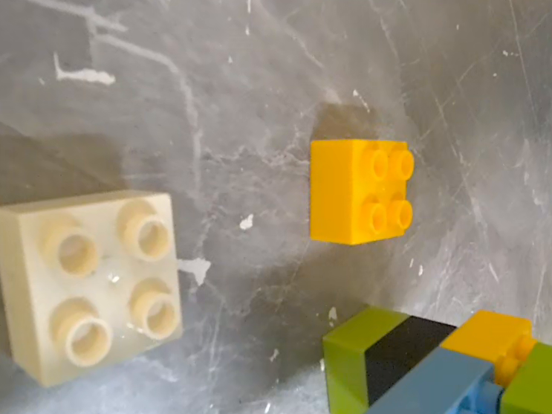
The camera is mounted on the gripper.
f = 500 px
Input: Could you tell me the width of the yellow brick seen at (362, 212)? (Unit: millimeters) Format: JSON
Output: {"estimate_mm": 34}
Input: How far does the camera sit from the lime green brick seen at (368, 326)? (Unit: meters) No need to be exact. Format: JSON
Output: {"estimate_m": 0.19}
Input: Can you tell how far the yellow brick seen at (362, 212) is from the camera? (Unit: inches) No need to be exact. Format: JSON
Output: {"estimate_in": 6}
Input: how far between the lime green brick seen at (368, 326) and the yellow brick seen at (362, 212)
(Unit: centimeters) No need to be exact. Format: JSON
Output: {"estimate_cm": 5}
